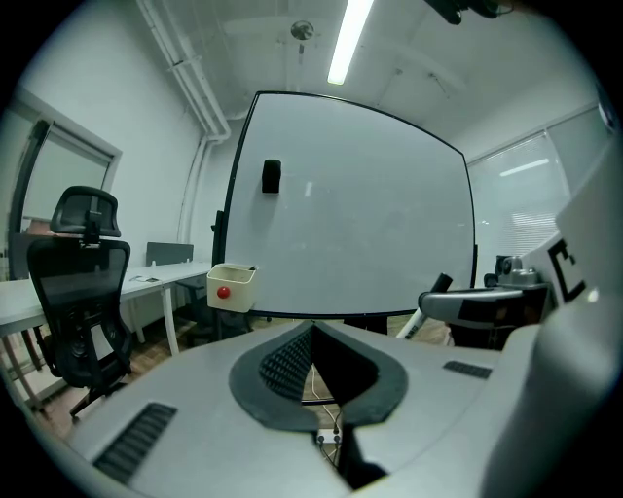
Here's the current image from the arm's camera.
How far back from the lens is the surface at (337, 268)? ~46.6 centimeters
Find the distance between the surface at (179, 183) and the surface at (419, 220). ~260.5 centimeters
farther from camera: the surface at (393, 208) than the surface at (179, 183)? nope
